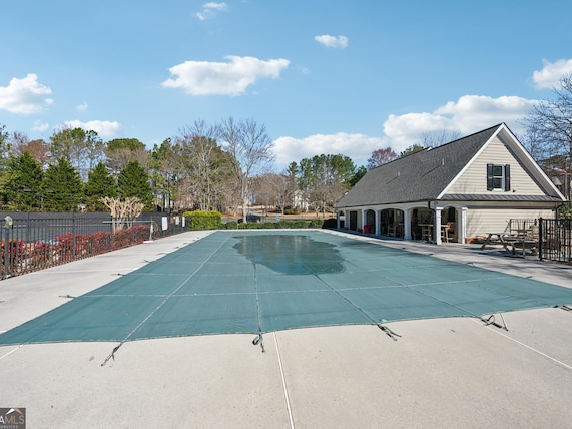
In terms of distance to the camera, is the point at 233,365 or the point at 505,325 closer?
the point at 233,365

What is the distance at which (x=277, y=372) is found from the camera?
3.17 metres

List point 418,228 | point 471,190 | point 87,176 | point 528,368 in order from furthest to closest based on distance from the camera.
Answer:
point 87,176 → point 418,228 → point 471,190 → point 528,368

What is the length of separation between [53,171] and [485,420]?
45854 mm

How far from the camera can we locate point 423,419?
8.03 ft

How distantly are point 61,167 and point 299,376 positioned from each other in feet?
146

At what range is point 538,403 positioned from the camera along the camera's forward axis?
268 centimetres

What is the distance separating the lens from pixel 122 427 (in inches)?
92.4

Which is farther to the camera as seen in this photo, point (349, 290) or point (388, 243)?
point (388, 243)

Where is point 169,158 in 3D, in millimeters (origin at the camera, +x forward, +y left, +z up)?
(44649, 16875, 8067)

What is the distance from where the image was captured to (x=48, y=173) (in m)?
36.9

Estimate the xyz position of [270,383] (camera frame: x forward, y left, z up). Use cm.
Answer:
(297, 15, -162)

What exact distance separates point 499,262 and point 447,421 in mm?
9633

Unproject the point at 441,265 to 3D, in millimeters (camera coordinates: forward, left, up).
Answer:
(9509, -4746, -1547)

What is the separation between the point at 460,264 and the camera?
31.8ft

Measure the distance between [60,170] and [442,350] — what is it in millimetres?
45127

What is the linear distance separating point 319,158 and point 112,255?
188 ft

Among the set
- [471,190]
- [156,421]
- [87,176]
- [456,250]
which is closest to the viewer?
[156,421]

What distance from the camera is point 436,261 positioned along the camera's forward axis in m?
10.3

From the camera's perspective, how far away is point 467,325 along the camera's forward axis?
14.8 feet

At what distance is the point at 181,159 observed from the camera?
4190cm

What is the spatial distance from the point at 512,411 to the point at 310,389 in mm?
1669

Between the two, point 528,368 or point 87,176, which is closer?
point 528,368
